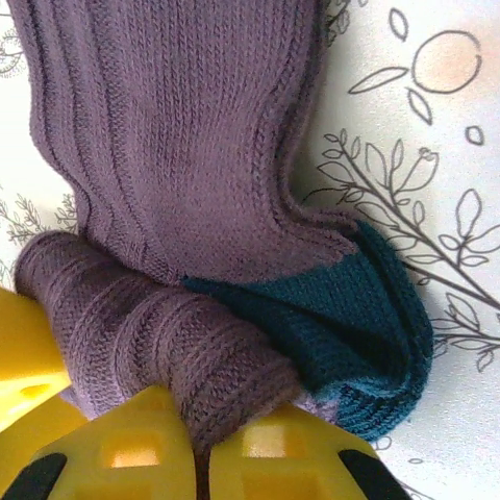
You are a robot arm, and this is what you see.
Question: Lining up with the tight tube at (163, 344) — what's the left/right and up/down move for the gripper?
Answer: Left 0.8 centimeters / up 1.9 centimeters.

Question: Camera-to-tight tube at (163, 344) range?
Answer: Approx. 8.2 centimeters.

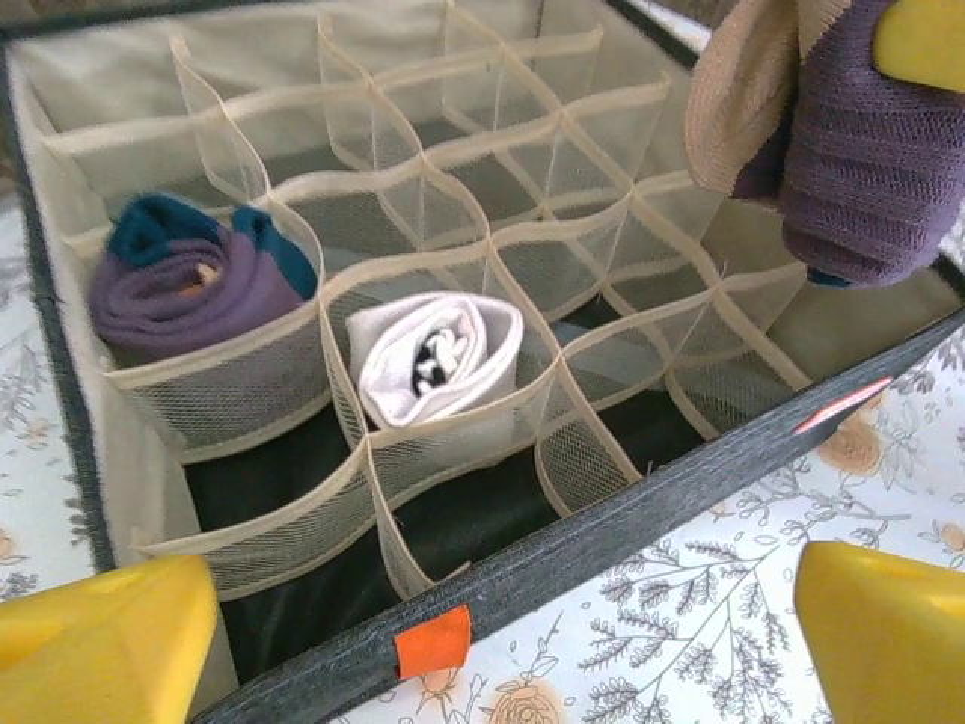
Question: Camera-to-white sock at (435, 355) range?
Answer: Approx. 22.0 centimeters.

